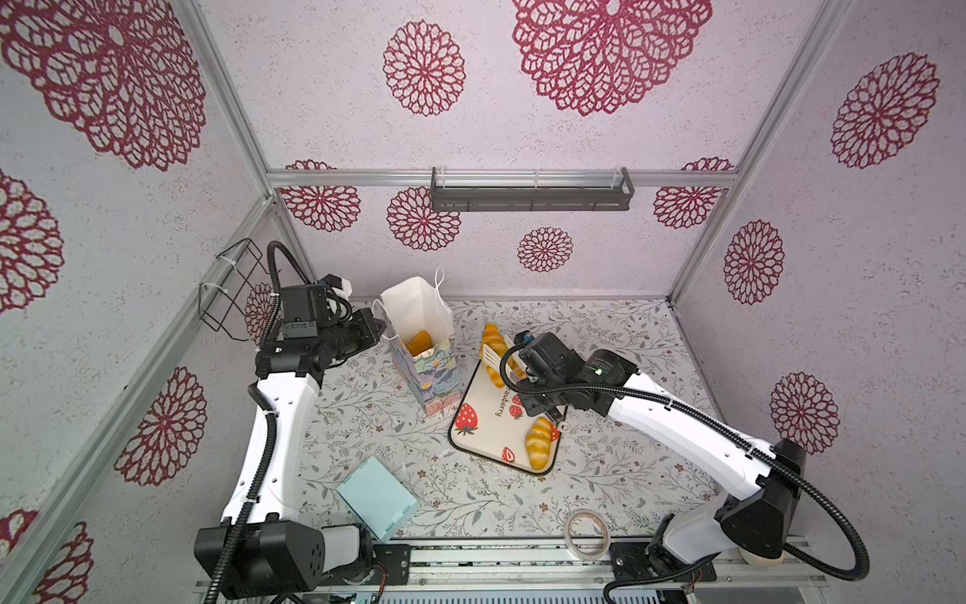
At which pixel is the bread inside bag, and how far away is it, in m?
(421, 341), 1.042 m
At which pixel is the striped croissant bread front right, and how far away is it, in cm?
(538, 439), 89.0 cm
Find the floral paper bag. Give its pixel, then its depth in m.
(417, 317), 1.021 m
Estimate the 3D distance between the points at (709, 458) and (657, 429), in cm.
6.2
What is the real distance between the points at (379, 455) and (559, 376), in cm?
56.4
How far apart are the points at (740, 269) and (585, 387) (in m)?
0.759
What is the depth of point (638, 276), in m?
1.237
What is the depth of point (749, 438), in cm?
44.5
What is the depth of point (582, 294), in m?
1.291
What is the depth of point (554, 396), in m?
0.596
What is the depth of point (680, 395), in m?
1.014
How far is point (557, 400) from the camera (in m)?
0.595
